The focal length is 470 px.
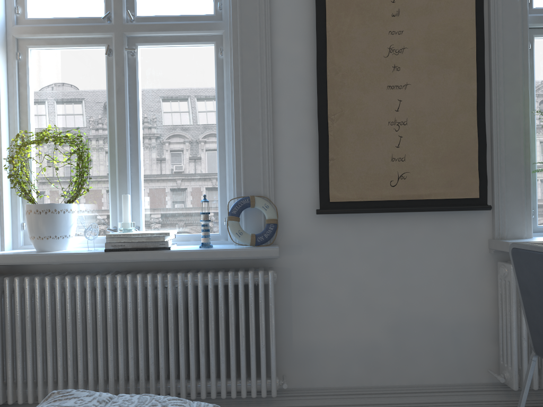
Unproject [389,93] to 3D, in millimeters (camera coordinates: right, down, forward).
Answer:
(529, -534, 2108)

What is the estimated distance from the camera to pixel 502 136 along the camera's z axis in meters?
2.13

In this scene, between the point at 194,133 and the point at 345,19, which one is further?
the point at 194,133

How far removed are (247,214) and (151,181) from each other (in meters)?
0.51

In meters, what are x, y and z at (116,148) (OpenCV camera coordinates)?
(-0.73, -0.30, 2.22)

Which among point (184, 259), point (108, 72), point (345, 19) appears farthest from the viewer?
point (108, 72)

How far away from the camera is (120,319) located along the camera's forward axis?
200 cm

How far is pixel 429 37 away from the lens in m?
2.11

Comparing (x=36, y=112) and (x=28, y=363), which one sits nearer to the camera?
(x=28, y=363)

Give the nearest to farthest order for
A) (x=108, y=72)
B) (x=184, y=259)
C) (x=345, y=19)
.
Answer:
(x=184, y=259), (x=345, y=19), (x=108, y=72)

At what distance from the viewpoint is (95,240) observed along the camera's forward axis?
2.24 m

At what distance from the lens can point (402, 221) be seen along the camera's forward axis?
216cm

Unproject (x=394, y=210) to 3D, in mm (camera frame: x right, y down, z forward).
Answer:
(553, -7, 2111)

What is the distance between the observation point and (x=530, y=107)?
2.16 metres

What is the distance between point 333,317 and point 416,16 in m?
1.41

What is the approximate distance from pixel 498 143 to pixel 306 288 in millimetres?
1092

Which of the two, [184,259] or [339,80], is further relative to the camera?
[339,80]

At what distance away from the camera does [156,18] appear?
2237mm

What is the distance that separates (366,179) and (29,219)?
150 centimetres

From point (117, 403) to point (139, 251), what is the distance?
1223mm

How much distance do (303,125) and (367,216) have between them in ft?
1.67

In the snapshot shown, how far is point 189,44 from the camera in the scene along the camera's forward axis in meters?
2.24

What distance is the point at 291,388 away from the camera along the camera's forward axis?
2159mm
